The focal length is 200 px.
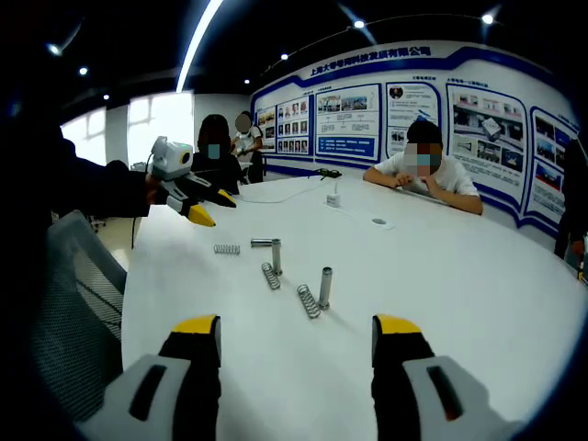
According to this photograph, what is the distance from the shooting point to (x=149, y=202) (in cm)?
30.5

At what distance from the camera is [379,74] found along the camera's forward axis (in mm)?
1640

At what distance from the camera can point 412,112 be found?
5.105 ft

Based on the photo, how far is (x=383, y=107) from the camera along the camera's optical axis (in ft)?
5.92

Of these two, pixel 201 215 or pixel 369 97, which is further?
pixel 369 97

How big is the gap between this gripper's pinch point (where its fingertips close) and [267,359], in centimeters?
8.2

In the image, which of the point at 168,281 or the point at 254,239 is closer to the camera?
the point at 168,281

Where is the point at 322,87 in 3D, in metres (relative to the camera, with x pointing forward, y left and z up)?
(2.393, -0.382, 2.119)

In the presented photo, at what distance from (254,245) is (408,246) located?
0.32 m

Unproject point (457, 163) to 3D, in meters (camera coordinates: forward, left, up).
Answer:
(0.711, -0.837, 0.327)

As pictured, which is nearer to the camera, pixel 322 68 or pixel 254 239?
pixel 254 239

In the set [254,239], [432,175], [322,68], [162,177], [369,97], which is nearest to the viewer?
[162,177]

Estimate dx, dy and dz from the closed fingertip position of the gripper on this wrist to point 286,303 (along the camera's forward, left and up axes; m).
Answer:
(0.108, 0.018, -0.036)

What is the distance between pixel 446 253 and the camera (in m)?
0.34

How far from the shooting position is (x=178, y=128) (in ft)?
11.18

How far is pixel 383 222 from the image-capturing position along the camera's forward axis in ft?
1.62

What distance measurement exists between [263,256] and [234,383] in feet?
0.75

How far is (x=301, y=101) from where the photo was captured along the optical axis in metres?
2.83

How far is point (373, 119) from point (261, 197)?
203.5 centimetres

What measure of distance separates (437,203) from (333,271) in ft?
2.55

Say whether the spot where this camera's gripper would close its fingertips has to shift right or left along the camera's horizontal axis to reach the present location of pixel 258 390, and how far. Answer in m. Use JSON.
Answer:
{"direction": "left", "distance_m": 0.038}

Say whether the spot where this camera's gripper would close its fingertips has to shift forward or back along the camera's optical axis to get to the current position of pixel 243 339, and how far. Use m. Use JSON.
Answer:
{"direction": "forward", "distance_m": 0.053}

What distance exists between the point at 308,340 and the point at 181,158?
0.34m

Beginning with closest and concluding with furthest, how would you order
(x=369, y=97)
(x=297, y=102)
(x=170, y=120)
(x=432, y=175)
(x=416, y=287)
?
(x=416, y=287)
(x=432, y=175)
(x=369, y=97)
(x=297, y=102)
(x=170, y=120)

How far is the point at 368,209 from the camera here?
592 mm

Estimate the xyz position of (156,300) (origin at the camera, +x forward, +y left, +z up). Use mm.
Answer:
(210, 200, -106)

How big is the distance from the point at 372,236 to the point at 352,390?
1.114 feet
